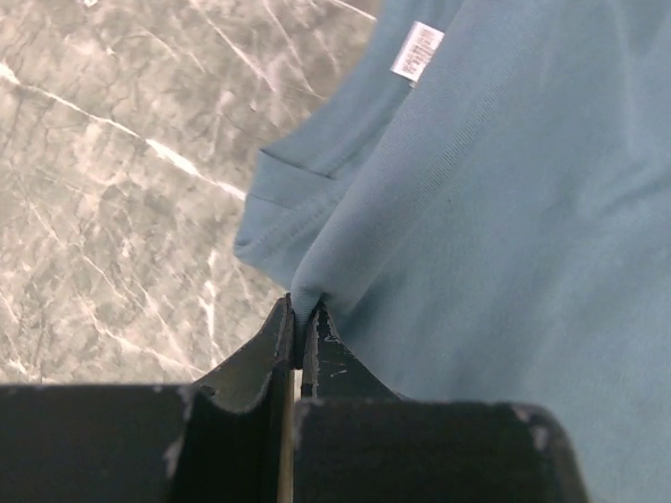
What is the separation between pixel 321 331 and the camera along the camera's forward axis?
112mm

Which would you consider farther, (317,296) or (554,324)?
(554,324)

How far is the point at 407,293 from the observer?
7.12 inches

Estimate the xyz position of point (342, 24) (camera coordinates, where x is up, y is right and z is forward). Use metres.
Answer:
(0.112, 0.003, 0.220)

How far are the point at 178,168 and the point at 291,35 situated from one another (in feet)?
0.284

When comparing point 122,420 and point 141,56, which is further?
point 141,56

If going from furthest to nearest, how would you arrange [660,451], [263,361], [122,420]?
[660,451] → [263,361] → [122,420]

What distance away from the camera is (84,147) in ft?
0.733

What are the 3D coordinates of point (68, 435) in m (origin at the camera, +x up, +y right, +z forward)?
(-0.013, -0.019, 0.031)

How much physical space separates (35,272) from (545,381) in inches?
9.61

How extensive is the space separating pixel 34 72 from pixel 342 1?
6.43 inches

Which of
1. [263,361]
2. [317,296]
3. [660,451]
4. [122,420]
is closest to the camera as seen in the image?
[122,420]

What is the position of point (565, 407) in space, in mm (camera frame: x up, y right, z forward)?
(-63, 93, 179)

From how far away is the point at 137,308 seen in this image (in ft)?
0.707

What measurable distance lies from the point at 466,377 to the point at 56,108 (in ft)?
0.783

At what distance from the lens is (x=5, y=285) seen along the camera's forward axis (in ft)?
0.723

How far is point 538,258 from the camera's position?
0.186m

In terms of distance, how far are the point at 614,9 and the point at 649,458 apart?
18.0 cm

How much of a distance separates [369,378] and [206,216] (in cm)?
15.5

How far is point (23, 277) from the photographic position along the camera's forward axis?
220mm

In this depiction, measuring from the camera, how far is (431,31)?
0.208 metres

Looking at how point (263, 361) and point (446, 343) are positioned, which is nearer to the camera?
point (263, 361)

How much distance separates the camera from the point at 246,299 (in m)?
0.213
